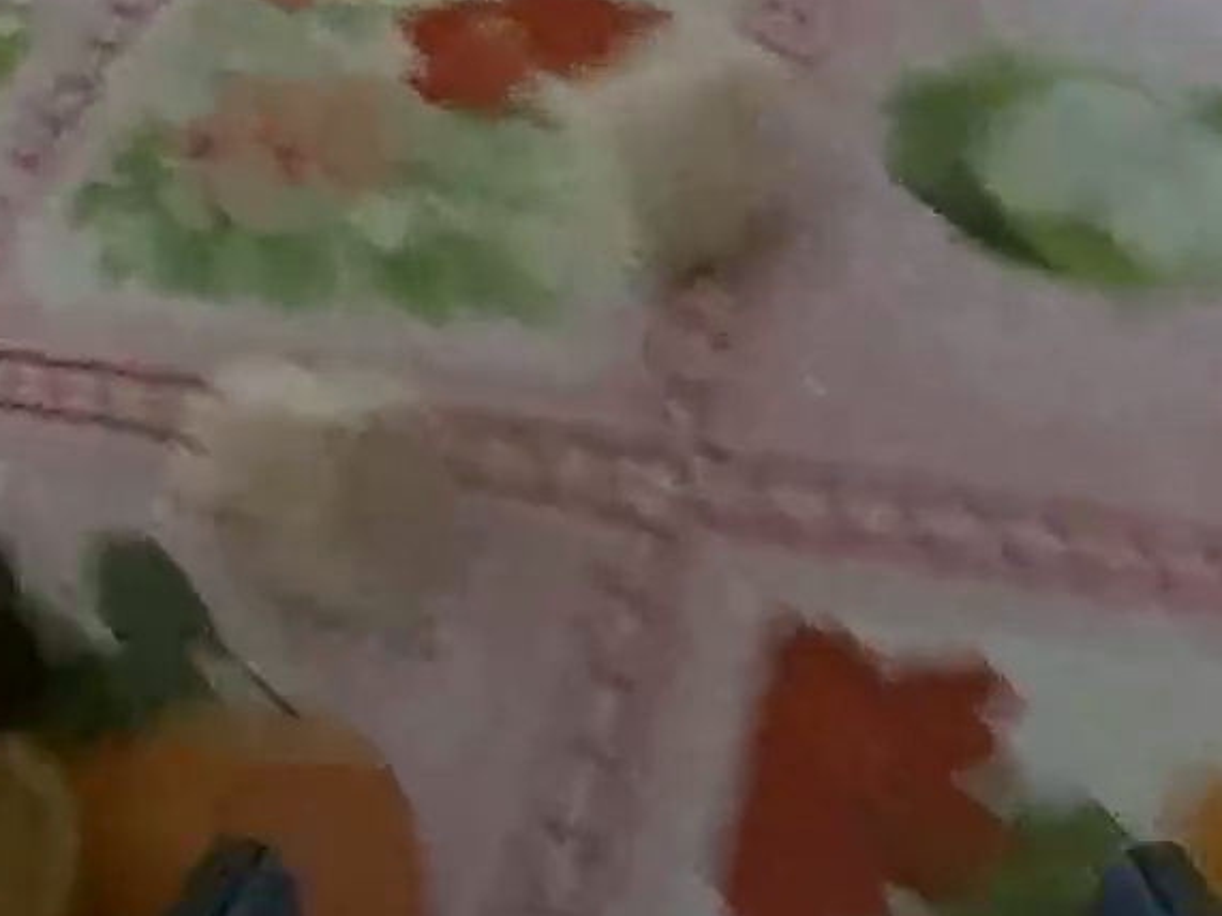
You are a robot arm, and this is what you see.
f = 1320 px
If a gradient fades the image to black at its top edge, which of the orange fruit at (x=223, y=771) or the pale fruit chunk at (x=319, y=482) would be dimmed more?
The pale fruit chunk

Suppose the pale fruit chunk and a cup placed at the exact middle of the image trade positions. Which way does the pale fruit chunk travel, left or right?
Right

